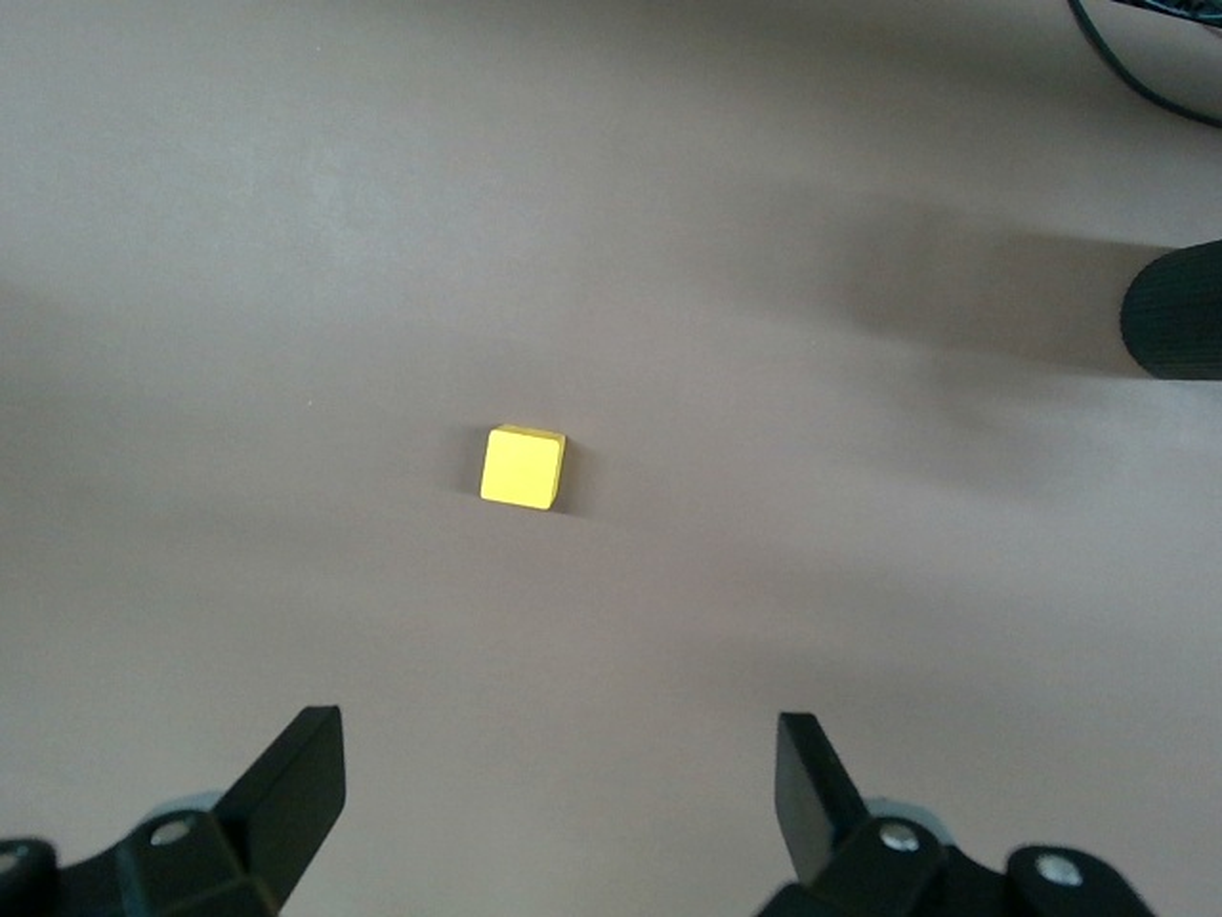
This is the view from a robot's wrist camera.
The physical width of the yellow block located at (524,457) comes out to 53 mm.
